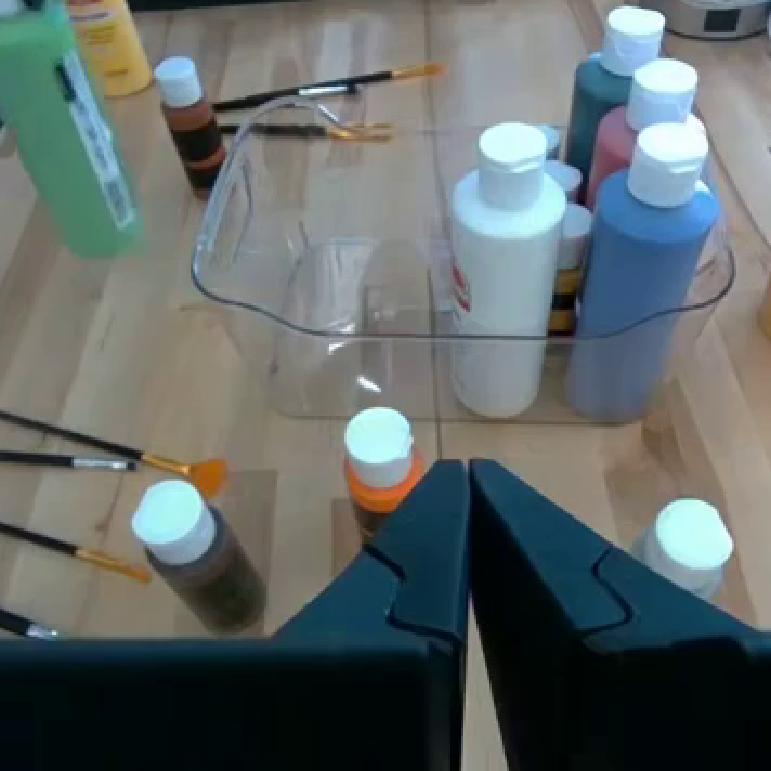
Q: Could you estimate how far the dark bottle located at 195,555 is from the camera?
A: 267 millimetres
Q: Do you know how wide the blue bottle located at 659,208 is?
A: 44 millimetres
Q: To grasp the dark bottle located at 195,555, what opening width is needed?
A: 30 millimetres
Q: How far off is the white bottle located at 683,546 from whoever took this picture?
A: 244 millimetres
